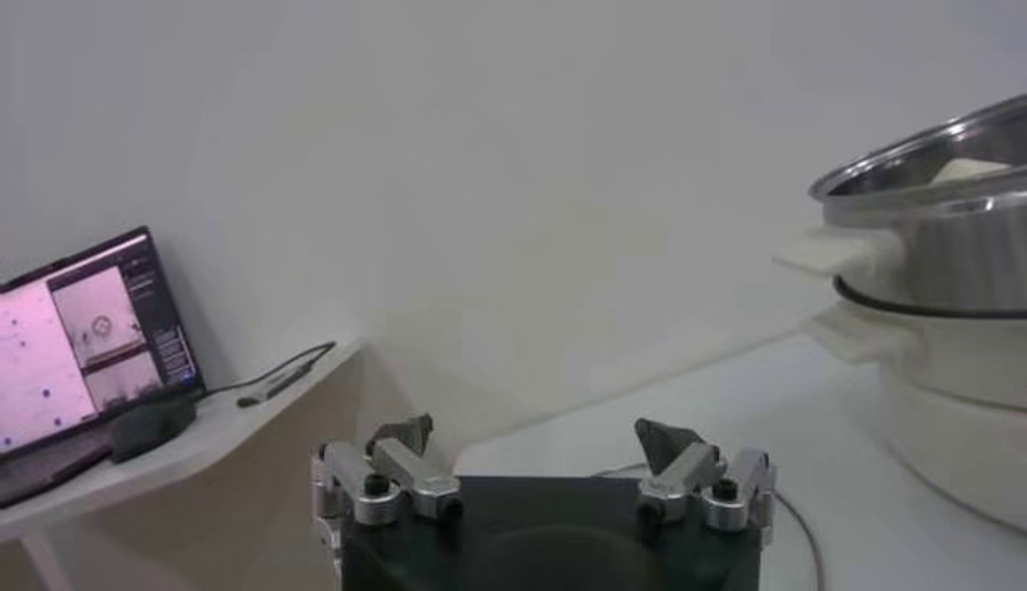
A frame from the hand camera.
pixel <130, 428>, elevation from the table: 22.5 cm
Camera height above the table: 29.4 cm
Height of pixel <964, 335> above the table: 14.1 cm
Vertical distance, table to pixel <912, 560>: 0.0 cm
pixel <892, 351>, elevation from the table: 12.9 cm
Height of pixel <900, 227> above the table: 20.4 cm
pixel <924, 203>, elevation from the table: 21.7 cm
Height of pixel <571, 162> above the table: 31.0 cm
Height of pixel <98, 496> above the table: 19.1 cm
